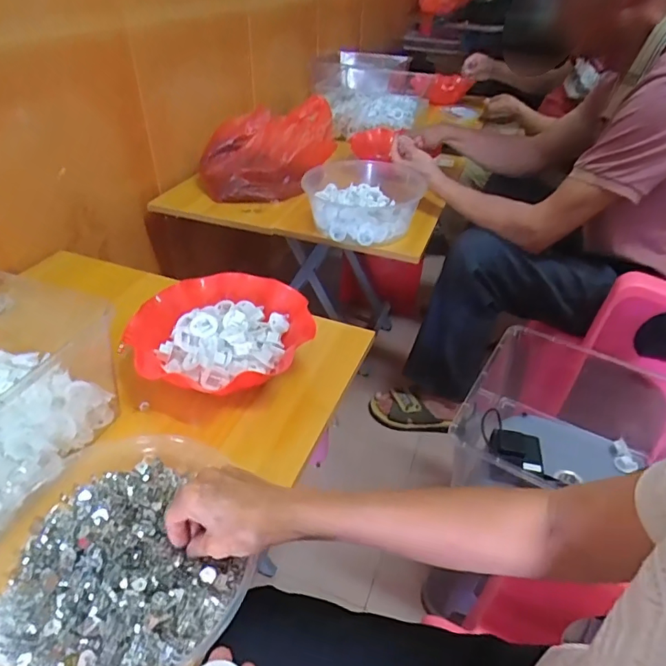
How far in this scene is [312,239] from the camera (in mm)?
957

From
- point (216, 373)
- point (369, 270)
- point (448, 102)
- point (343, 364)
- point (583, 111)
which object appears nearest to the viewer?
point (216, 373)

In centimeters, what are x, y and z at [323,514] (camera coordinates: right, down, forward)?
(-0.8, 14.1, 37.6)

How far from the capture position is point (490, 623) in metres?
0.559

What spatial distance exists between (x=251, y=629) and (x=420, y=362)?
0.742m

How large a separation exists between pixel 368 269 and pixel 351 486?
637 millimetres

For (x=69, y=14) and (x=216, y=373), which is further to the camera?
(x=69, y=14)

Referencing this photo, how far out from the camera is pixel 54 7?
1.032 meters

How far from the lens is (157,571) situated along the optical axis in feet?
1.364

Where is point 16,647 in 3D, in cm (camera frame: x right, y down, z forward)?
(-24.6, 24.4, 37.7)

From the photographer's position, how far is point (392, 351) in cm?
141.3

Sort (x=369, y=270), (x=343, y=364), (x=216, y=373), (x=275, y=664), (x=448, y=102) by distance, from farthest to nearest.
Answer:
(x=448, y=102) → (x=369, y=270) → (x=343, y=364) → (x=216, y=373) → (x=275, y=664)

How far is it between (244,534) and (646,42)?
0.985 meters

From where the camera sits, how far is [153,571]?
1.361 ft

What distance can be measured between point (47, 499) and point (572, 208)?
0.871m

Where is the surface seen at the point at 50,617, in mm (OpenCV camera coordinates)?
(-226, 227, 387)

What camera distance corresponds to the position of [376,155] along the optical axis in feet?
4.157

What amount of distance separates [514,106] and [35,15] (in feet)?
4.277

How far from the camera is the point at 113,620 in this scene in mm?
380

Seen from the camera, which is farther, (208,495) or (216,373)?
(216,373)

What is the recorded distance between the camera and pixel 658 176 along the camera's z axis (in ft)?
2.560

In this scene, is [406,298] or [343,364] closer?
[343,364]

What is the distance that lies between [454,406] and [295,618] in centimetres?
78.8
